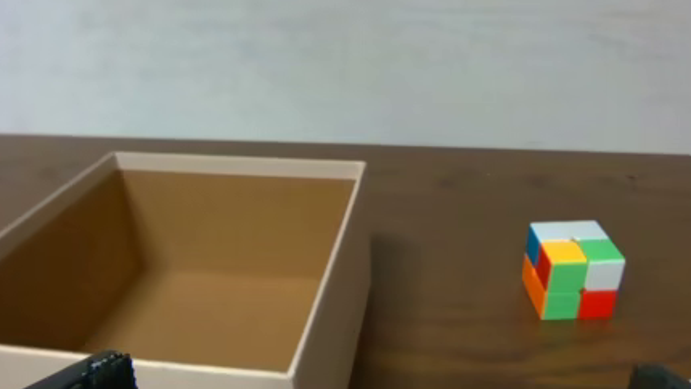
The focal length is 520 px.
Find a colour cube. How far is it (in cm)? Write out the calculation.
Pixel: (571, 257)
Opposite edges: (524, 270), (622, 270)
Size in the image = 622 - 524 = 98 px
True size ≈ 6.4 cm
Distance = focal length · true size / size in the image = 520 · 6.4 / 98 = 34.0 cm
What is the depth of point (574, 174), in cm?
54.4
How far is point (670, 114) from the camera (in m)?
0.557
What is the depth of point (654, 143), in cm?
57.6
